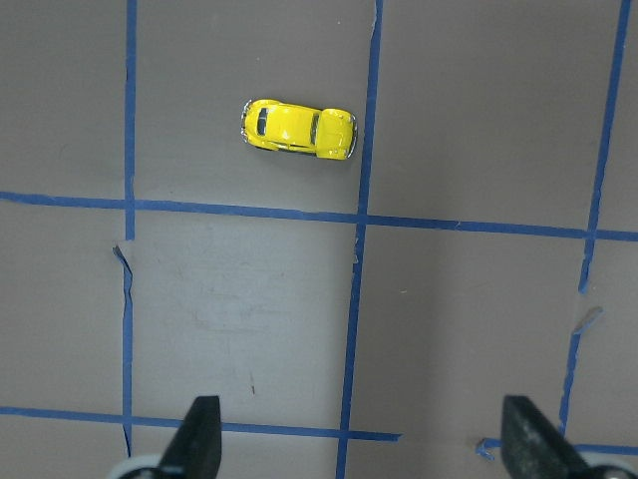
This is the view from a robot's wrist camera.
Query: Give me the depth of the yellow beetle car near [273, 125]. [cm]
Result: 44.8cm
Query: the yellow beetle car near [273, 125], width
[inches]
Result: 1.7in
